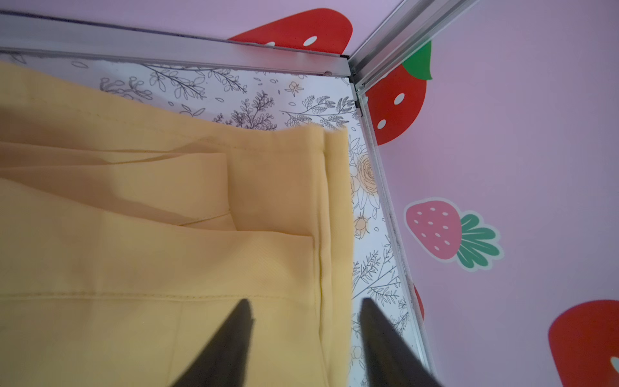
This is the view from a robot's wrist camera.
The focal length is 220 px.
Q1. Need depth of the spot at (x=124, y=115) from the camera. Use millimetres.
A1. 117

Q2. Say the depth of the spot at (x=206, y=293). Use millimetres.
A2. 121

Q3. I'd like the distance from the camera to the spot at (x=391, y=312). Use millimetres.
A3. 214

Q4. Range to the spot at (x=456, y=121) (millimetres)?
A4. 219

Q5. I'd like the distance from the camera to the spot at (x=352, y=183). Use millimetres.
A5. 217

